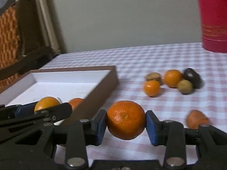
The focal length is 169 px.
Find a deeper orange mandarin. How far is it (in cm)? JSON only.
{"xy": [126, 119], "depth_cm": 12.3}
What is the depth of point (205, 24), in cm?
44.5
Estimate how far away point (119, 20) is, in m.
0.671
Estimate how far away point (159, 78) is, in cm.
33.7
